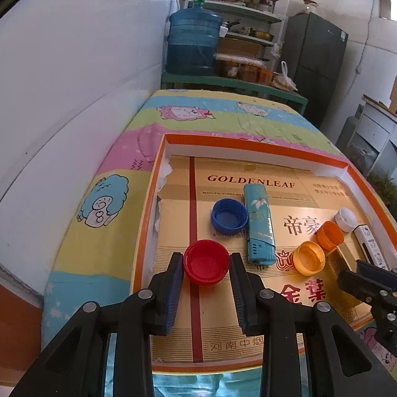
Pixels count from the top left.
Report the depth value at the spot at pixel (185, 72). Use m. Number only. 0.805
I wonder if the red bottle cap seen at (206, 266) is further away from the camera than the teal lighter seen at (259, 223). no
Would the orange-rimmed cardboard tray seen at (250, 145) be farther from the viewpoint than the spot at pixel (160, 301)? yes
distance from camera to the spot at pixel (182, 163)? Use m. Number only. 0.232
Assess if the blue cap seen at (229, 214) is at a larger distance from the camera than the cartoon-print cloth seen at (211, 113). no
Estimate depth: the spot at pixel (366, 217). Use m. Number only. 0.196
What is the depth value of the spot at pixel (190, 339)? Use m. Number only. 0.098
